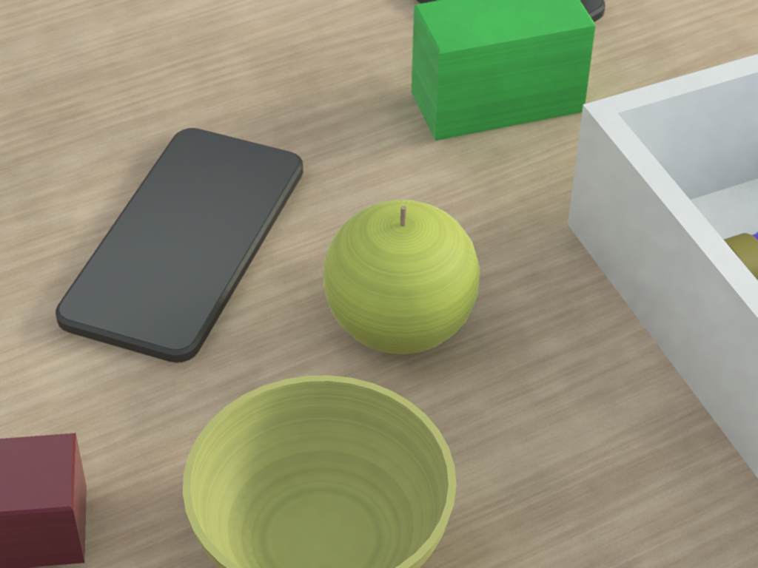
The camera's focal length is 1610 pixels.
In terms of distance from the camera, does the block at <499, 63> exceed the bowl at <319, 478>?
Yes.
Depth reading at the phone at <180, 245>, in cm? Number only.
75.6
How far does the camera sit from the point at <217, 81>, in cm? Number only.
85.3
